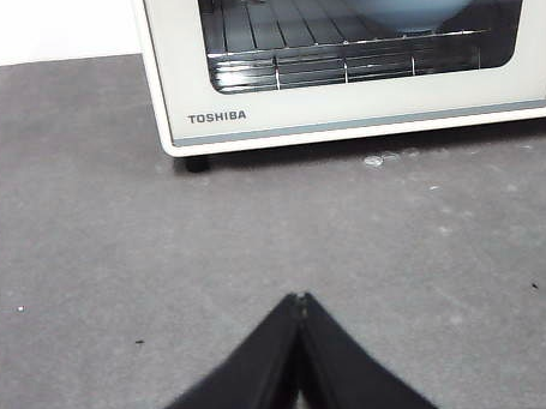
> Does the camera see point (75, 48) at a greater distance than point (405, 148)?
Yes.
> Does the camera see point (295, 149) at a greater distance than point (94, 329)?
Yes.
> Does the camera see point (213, 403) at a greater distance than point (167, 121)?
No.
> Depth reading at point (39, 5), in metres? Reply in plain English.
0.667 m.
> What distance separates point (405, 148) from point (213, 403), in metres? Reply in plain English.
About 0.380 m apart.
> Please compute the straight-line distance between point (167, 121) and point (94, 329). Measure in metres. Reply in plain English.
0.158 m
